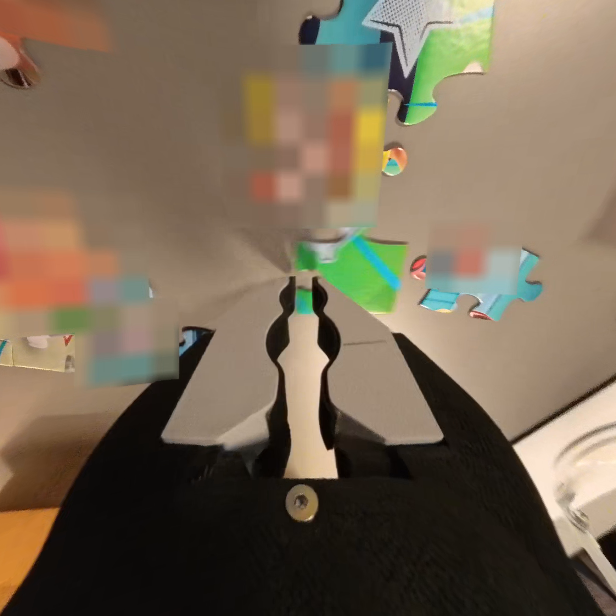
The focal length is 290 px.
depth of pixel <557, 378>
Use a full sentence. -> In this image, the depth of pixel <557, 378> is roughly 21.8 cm.
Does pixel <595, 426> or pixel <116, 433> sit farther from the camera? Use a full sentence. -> Of the pair pixel <595, 426> and pixel <116, 433>, the one farther out is pixel <595, 426>.
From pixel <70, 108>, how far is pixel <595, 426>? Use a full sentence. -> A straight line from pixel <70, 108> to pixel <595, 426> would be 40.6 cm long.
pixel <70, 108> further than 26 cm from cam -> No.
